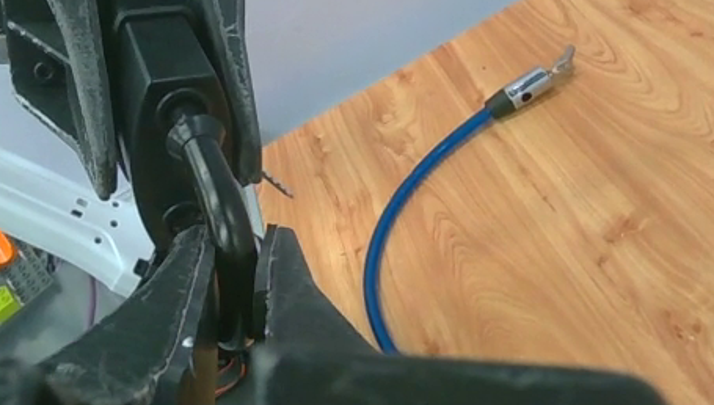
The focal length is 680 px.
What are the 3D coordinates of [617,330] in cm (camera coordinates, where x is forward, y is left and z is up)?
(49.6, -17.5, -8.6)

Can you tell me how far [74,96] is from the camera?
7.25 inches

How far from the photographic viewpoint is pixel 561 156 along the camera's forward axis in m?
0.61

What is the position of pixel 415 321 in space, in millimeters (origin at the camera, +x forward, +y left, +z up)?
(567, -45, -95)

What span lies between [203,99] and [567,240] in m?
0.45

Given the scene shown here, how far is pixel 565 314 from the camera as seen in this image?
0.52 m

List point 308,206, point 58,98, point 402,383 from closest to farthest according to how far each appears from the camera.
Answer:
point 402,383 < point 58,98 < point 308,206

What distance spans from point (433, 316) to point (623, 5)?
0.37 meters

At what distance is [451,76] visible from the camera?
0.73m

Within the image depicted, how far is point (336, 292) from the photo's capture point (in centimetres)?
61.8

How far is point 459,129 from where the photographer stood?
2.208 feet

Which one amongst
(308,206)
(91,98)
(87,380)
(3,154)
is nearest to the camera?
(87,380)

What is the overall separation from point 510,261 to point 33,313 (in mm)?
575

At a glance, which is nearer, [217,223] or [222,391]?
[222,391]

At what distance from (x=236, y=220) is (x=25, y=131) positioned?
0.73m

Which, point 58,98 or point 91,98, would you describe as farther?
point 58,98

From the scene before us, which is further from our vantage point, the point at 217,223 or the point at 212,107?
the point at 212,107

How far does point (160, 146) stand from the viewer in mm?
153

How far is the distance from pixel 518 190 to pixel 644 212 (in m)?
0.10

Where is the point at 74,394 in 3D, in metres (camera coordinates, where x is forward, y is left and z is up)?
(0.041, 0.018, -0.012)

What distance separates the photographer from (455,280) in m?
0.57

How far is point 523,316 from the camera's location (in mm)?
531

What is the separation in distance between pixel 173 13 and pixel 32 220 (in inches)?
14.60
